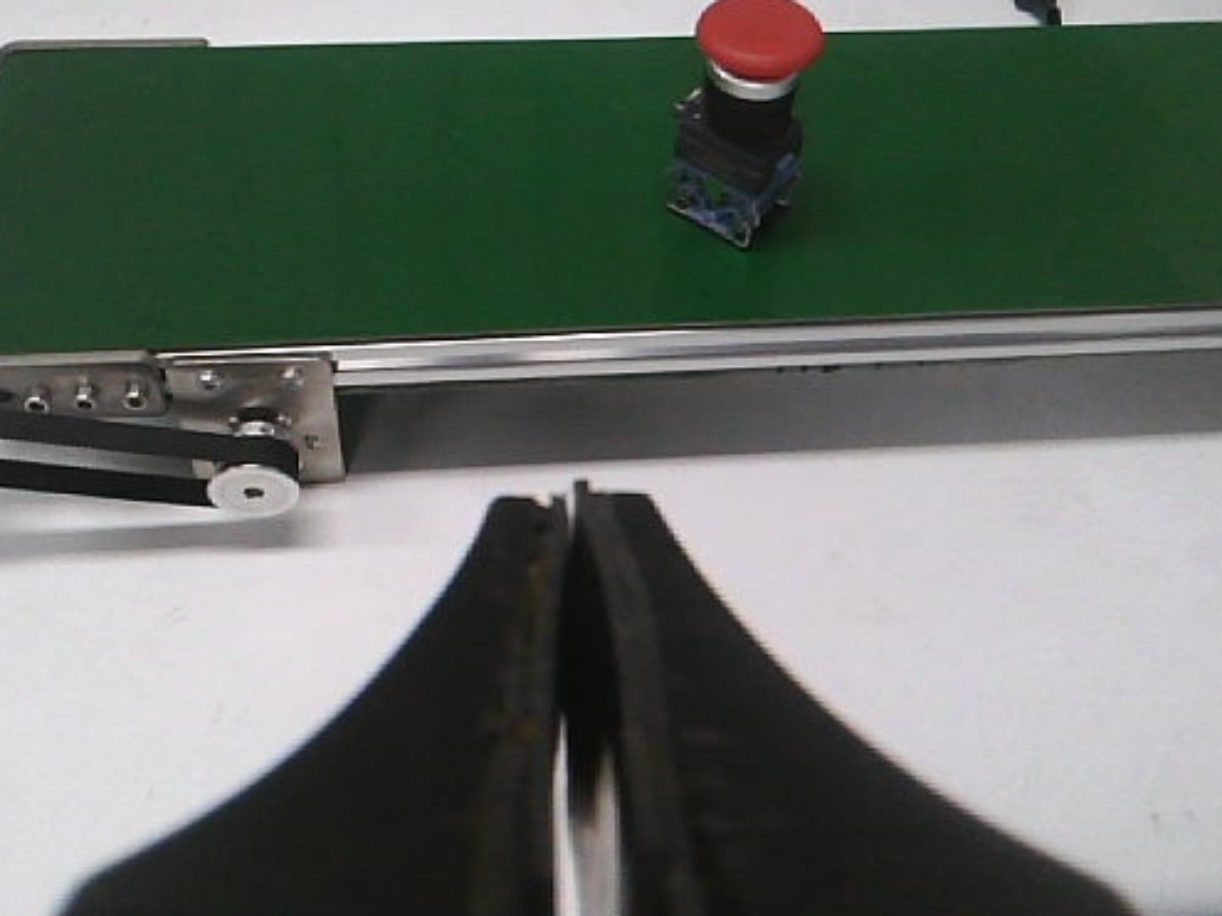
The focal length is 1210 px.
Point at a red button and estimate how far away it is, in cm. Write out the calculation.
Position in the image: (756, 35)
Edge pixels: (697, 37), (823, 37)
Apparent size = 823 - 697 = 126 px
Actual size ≈ 3.7 cm
Distance from the camera = focal length × actual size / apparent size = 1210 × 3.7 / 126 = 35.5 cm
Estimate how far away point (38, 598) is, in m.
0.387
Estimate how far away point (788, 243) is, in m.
0.407
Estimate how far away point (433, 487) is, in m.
0.421
